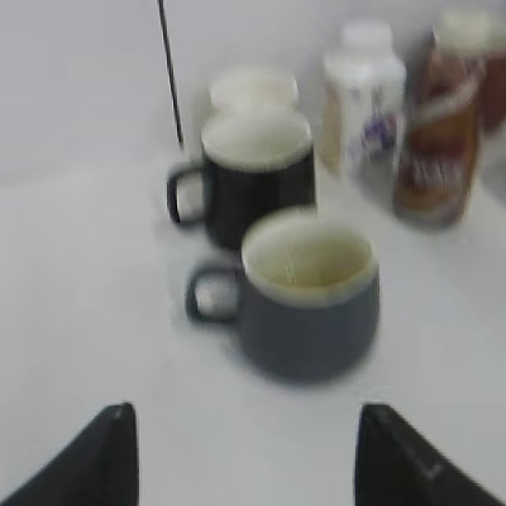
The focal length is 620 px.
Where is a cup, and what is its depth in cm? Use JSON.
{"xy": [306, 316], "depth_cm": 33.2}
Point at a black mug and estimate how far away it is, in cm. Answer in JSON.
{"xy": [256, 170], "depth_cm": 42.6}
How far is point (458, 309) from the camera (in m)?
0.427
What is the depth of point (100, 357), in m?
0.414
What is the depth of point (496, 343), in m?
0.402
